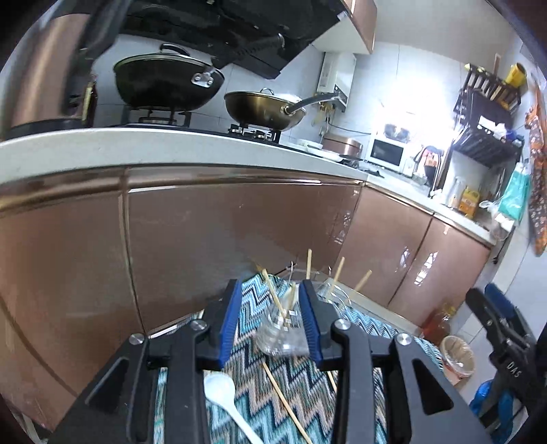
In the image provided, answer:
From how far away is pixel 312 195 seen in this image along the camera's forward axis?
64.2 cm

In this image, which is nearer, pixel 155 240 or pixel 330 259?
pixel 155 240

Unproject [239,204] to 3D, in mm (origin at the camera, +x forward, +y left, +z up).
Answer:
(407, 60, 51)

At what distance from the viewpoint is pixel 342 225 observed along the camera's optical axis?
3.522ft

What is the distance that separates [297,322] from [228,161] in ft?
0.93

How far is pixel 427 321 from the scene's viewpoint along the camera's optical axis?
921 mm

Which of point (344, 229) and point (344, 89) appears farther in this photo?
point (344, 89)

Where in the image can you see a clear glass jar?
(282, 333)

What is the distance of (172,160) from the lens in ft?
0.83

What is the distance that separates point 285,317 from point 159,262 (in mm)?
222

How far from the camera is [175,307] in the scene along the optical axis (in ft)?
1.24

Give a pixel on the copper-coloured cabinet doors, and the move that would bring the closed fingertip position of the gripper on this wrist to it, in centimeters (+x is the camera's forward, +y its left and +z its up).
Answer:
[191,246], offset (22.4, 14.0, 0.6)

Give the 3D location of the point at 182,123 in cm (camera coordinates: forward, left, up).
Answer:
(52.8, 26.2, 31.6)

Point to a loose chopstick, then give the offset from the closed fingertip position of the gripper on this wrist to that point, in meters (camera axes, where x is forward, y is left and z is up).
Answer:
[284, 400], offset (0.124, -0.022, -0.239)

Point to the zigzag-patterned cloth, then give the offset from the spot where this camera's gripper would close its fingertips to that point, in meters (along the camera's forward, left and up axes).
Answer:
(301, 383), offset (0.165, -0.055, -0.236)

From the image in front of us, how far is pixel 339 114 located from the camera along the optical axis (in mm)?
1566

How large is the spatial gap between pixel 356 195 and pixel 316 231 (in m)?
0.43

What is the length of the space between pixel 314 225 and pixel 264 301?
1.216ft

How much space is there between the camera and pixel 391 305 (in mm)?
1095

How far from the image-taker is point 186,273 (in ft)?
1.21

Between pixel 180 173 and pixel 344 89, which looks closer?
pixel 180 173

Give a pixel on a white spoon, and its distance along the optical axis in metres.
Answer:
(222, 396), 0.236 metres
